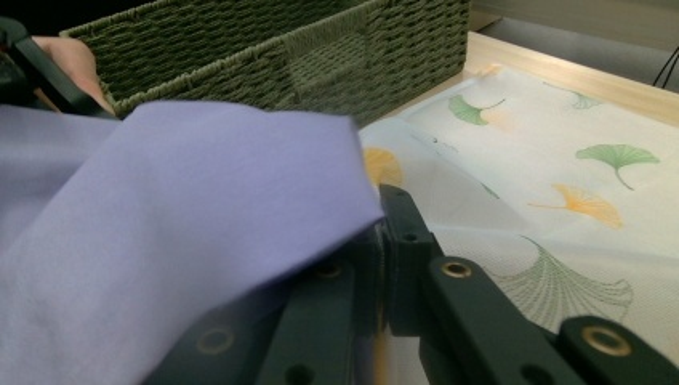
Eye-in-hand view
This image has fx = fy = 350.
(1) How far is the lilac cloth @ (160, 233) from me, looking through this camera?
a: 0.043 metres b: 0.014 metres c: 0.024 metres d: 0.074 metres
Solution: d
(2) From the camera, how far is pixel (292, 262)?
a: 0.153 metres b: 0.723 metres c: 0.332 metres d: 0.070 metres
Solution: d
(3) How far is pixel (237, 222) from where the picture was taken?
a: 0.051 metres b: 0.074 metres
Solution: b
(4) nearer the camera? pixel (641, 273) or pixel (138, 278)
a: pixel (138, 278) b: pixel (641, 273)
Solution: a
